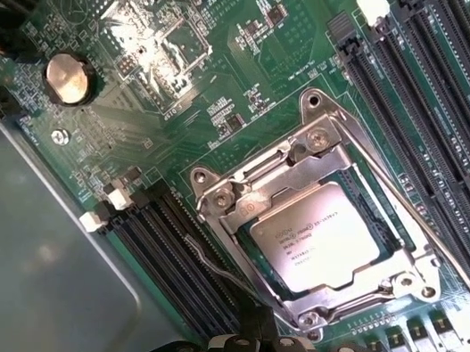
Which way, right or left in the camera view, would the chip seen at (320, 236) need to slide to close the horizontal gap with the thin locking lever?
left
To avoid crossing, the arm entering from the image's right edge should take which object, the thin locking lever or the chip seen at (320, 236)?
the chip
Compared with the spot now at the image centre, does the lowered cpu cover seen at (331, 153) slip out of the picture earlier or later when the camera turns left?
earlier
